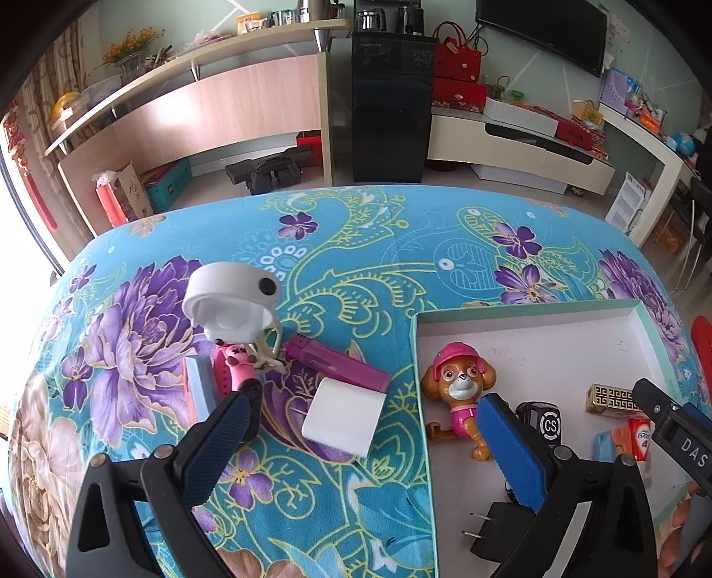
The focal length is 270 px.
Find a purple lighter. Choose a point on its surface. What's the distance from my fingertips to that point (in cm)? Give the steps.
Where the fingertips would meet: pixel (360, 384), depth ≈ 13.1 cm
Purple lighter: pixel (336, 363), depth ≈ 19.2 cm
Forward = object depth - fingertip depth = 19.2 - 13.1 = 6.1 cm
Right of the fingertips ≈ -1.7 cm
Down from the fingertips ≈ 0.0 cm
Straight-line distance = √(forward² + right² + down²) = √(6.1² + (-1.7)² + 0.0²) = 6.3 cm
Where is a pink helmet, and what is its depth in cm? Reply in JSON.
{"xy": [457, 351], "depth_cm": 15.8}
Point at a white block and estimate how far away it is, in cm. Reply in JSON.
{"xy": [343, 416], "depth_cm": 15.4}
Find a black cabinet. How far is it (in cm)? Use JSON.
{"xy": [392, 107], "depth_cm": 87.0}
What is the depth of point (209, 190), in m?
1.196
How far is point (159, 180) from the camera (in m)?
1.003
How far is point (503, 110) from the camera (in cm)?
89.7
